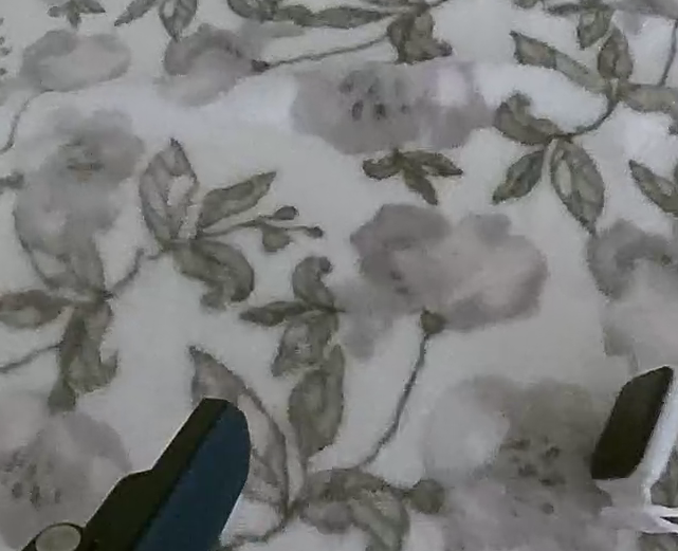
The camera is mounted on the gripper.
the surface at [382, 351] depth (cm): 21
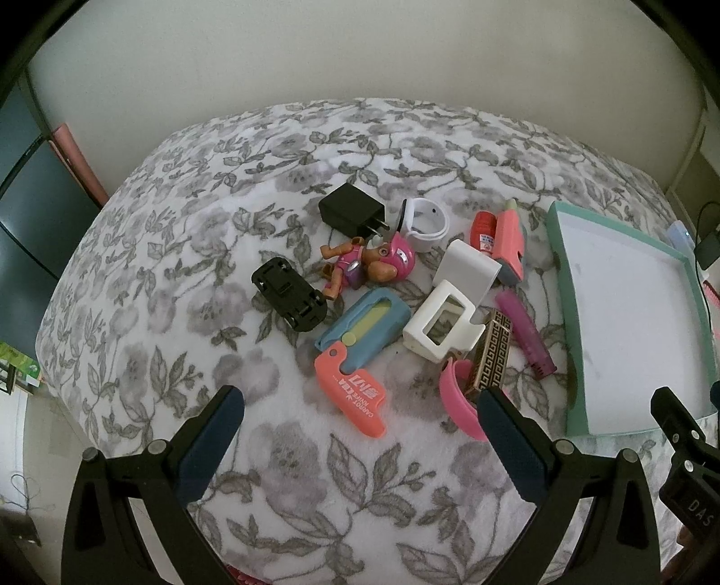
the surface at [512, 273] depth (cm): 20
